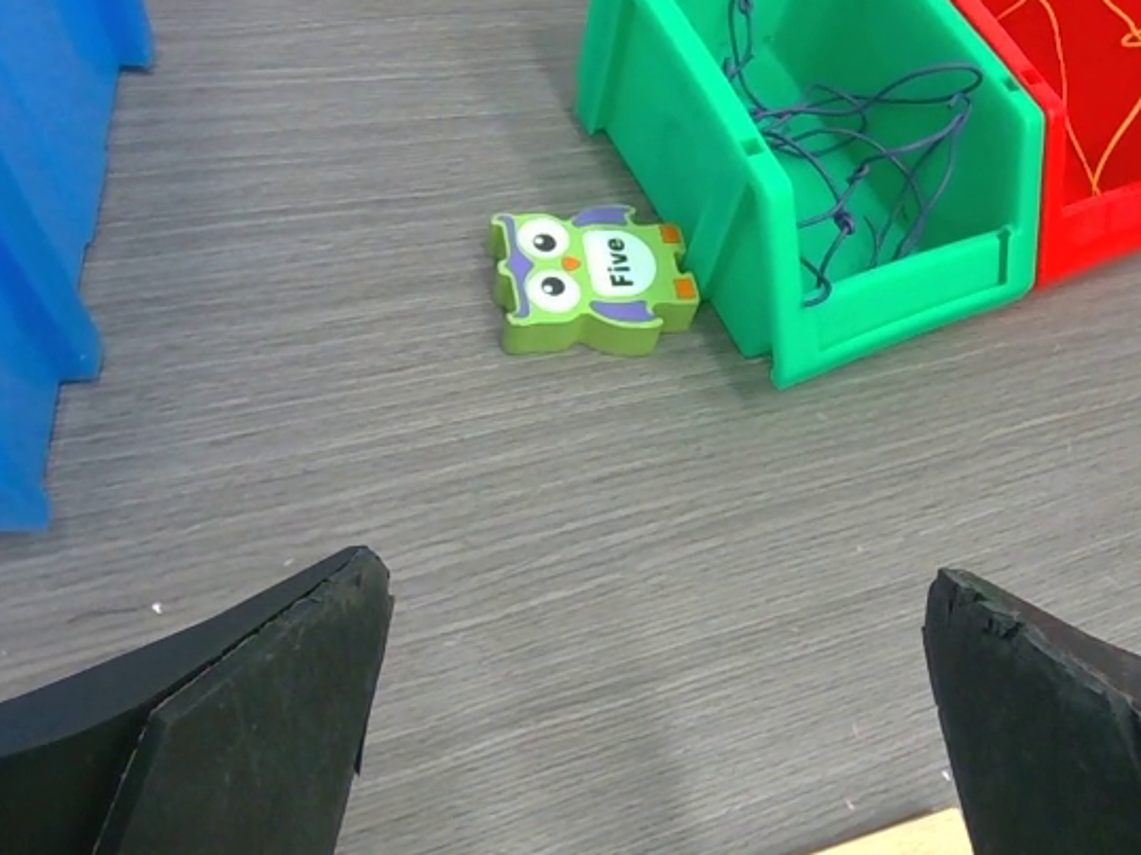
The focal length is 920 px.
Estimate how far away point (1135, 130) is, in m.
0.41
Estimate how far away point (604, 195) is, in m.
0.36
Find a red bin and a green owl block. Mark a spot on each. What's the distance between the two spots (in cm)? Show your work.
Red bin: pixel (1125, 62), depth ≈ 41.3 cm
Green owl block: pixel (595, 286), depth ≈ 31.8 cm
Gap in the image plane ≈ 26.4 cm
Depth gap = 41.3 − 31.8 = 9.5 cm
Straight-line distance = √(gap in the image plane² + depth gap²) = √(26.4² + 9.5²) = 28.1 cm
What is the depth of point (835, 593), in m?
0.31
